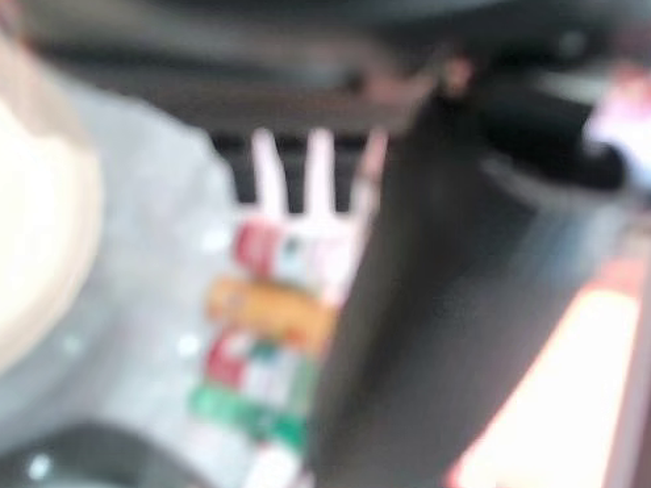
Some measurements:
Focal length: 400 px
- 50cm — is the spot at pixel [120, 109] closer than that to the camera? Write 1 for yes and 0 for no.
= 1
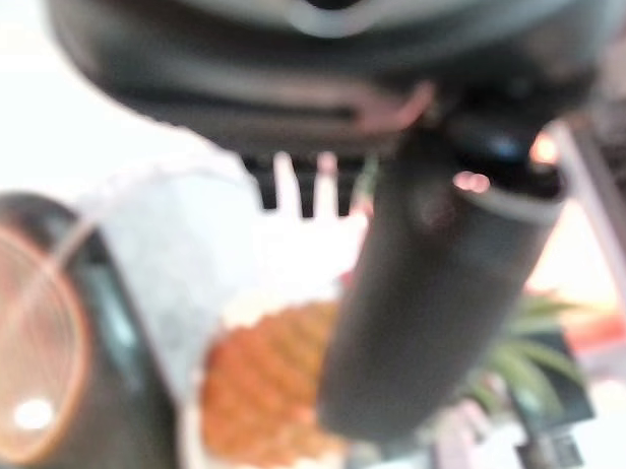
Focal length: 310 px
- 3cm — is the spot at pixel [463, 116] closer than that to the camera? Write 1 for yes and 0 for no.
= 0
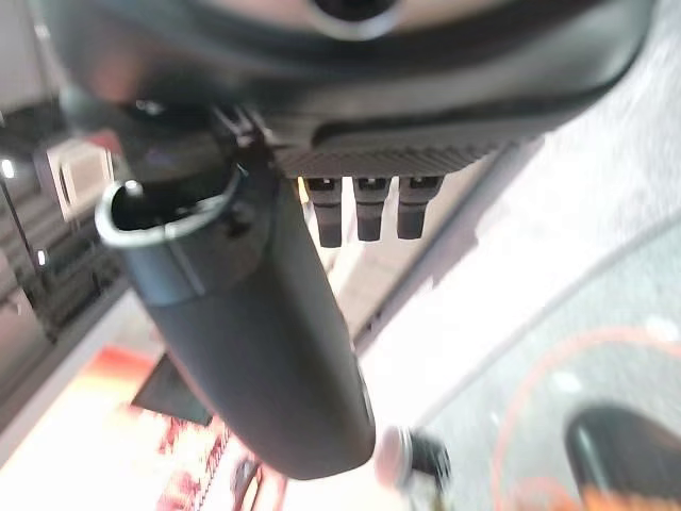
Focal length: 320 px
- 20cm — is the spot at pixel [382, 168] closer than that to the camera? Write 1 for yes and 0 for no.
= 1
